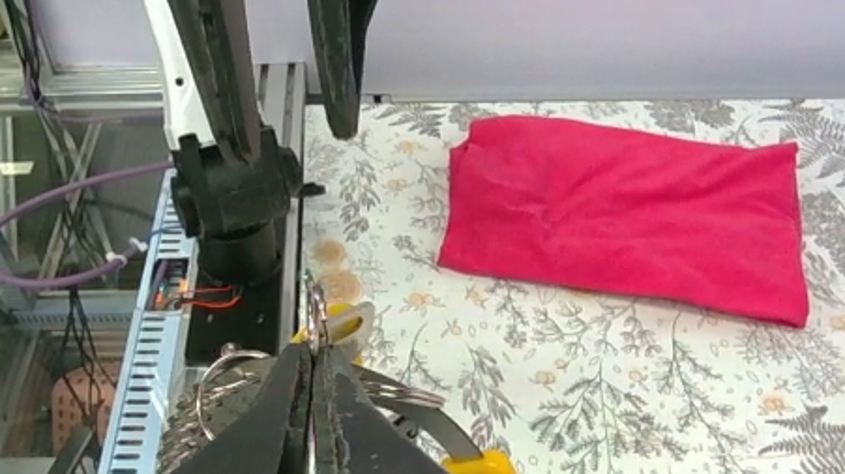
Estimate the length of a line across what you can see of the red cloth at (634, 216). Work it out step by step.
Actual size ≈ 29.6 cm
Edges: (450, 195), (800, 235)
Size in pixels = √((800 − 450)² + (235 − 195)²) = 352 px
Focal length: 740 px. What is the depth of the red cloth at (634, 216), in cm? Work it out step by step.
Depth = focal length × actual size / size in pixels = 740 × 29.6 / 352 = 62.2 cm
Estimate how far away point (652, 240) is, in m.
0.605
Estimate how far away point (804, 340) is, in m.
0.558
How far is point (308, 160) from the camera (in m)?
0.713
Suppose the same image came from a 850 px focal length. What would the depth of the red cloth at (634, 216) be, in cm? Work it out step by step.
Depth = focal length × actual size / size in pixels = 850 × 29.6 / 352 = 71.5 cm
